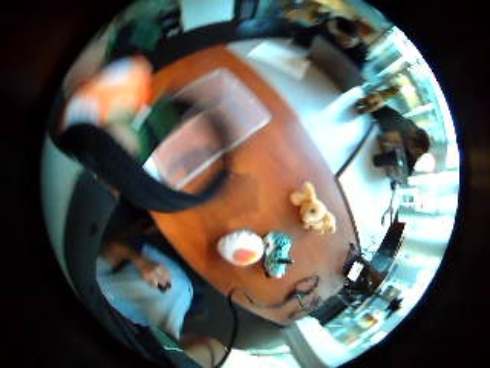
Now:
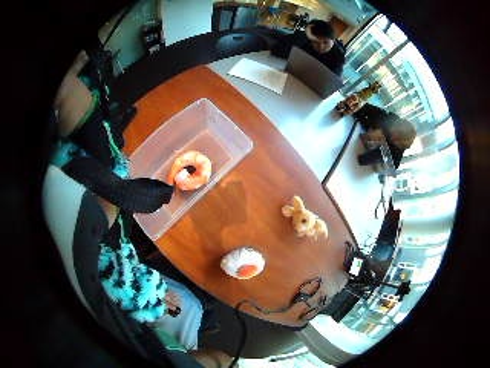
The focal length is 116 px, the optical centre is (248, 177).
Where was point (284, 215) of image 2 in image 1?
[292, 203]
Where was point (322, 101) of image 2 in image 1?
[341, 95]
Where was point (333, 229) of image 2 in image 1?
[340, 226]
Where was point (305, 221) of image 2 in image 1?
[314, 212]
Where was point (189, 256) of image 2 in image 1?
[186, 233]
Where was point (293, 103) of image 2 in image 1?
[312, 92]
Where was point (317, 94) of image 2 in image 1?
[337, 86]
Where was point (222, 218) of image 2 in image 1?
[226, 196]
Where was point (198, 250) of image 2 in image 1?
[196, 227]
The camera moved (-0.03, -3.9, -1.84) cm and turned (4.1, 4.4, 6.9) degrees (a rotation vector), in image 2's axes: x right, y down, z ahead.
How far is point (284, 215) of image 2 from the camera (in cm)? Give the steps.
Match in image 1: (292, 203)
Lens distortion: small
With the camera's turn undone = (292, 203) rotated by (-4.1, -4.4, -6.9) degrees = (286, 206)
Parallax in y = 206 − 215 = -9 px, too small to triangulate
Depth by eye ≈ 38.1 cm
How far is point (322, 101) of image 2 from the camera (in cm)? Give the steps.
Match in image 1: (341, 95)
Lens distortion: too large to triangulate
Depth by eye ≈ 52.7 cm
